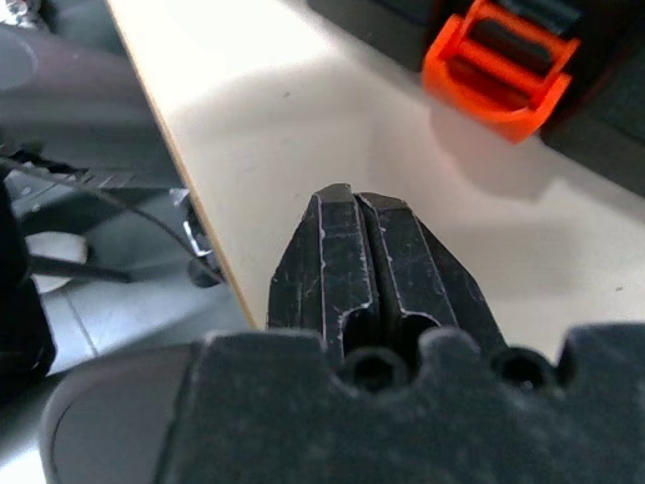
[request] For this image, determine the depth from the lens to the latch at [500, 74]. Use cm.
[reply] 10.8
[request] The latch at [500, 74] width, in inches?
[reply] 1.1
